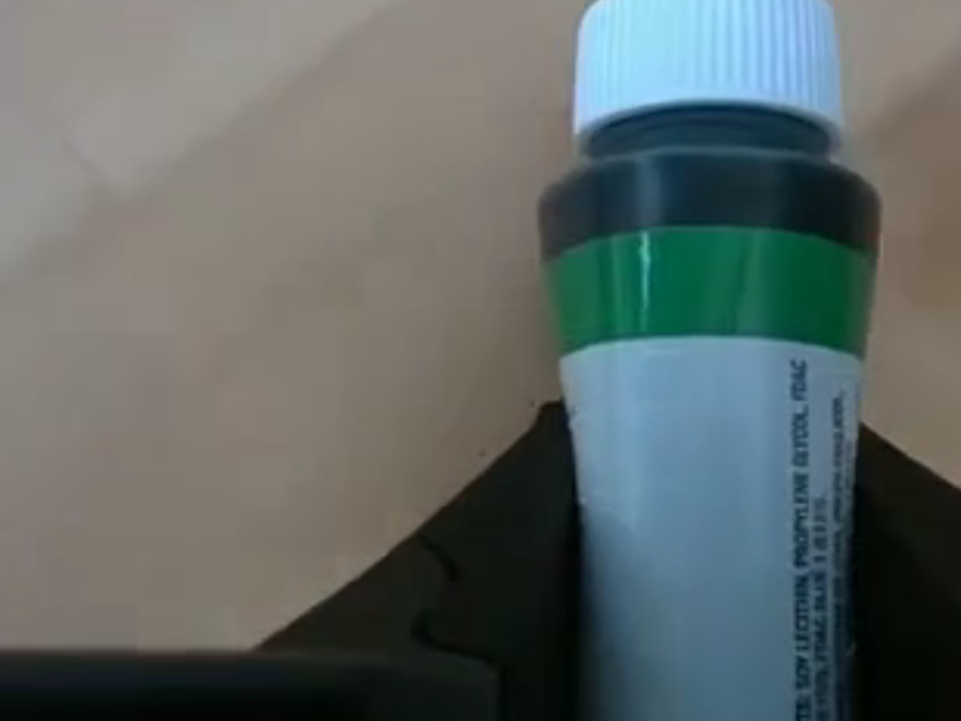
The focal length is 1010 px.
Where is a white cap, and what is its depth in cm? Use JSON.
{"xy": [698, 35], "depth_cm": 8.4}
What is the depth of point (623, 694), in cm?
7.8
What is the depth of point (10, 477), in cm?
9.4
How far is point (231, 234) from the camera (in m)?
0.099
